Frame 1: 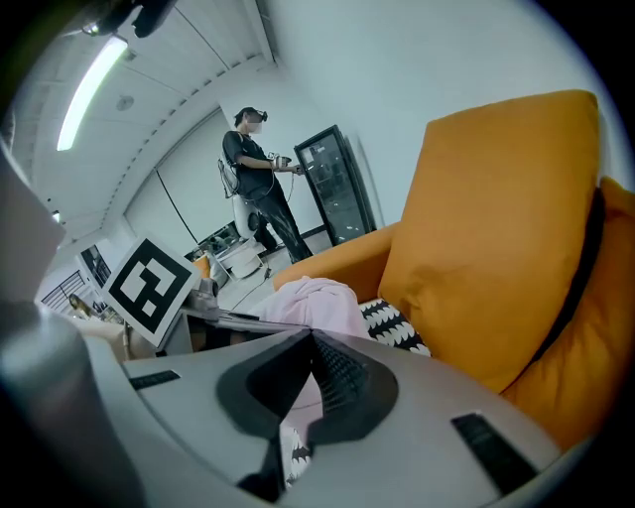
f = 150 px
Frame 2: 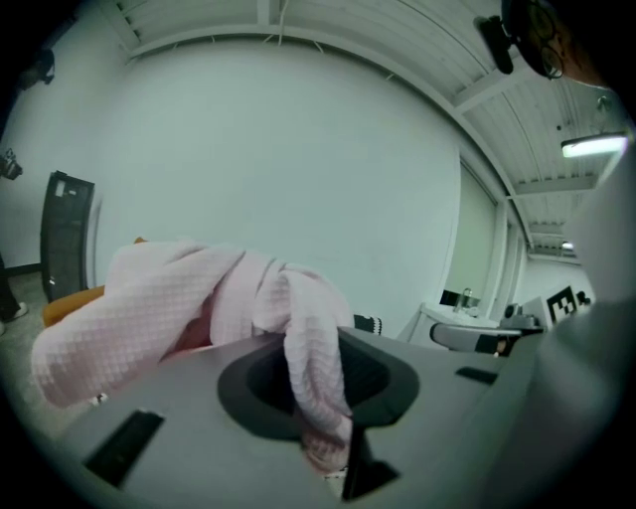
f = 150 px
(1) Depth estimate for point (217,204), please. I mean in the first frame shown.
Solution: 220.6cm
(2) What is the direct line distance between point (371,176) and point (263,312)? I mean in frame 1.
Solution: 116.8cm
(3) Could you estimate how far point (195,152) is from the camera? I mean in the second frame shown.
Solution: 63.2cm
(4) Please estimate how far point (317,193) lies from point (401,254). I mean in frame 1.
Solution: 107.3cm
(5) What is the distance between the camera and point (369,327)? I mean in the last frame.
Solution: 83.2cm
